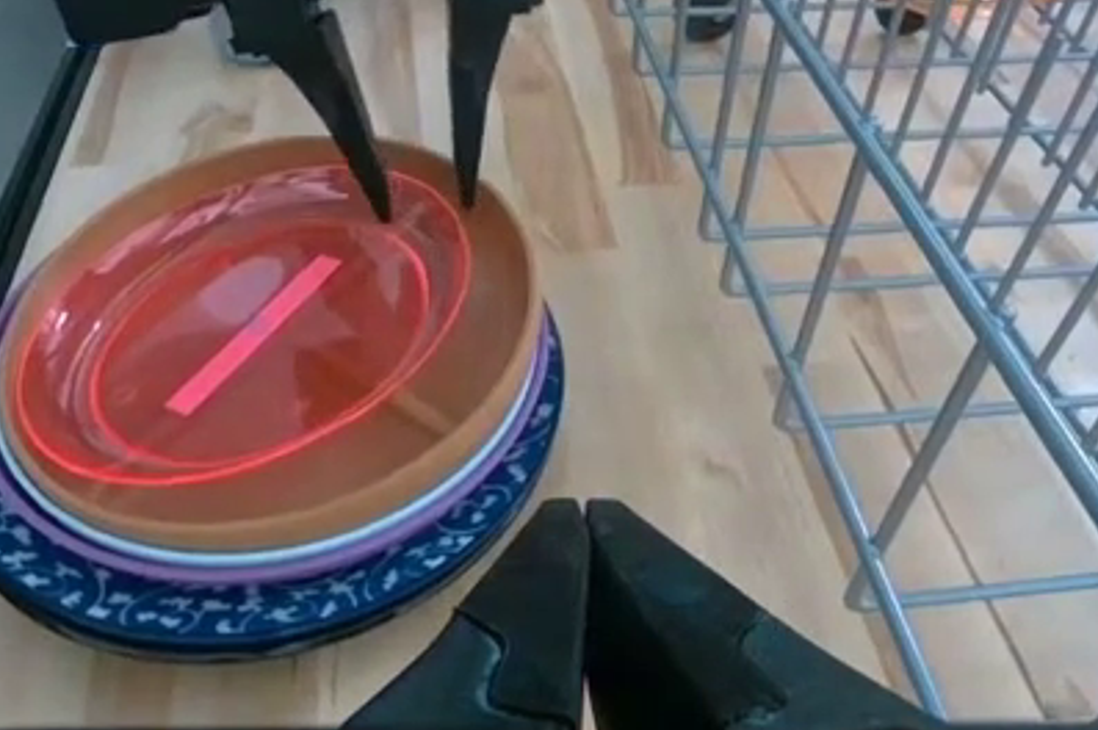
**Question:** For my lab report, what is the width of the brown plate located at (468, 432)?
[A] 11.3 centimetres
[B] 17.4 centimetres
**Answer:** B

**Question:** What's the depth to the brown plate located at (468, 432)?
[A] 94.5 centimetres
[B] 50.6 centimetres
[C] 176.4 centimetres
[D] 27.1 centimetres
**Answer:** D

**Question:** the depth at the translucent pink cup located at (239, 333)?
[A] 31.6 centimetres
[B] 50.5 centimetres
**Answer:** A

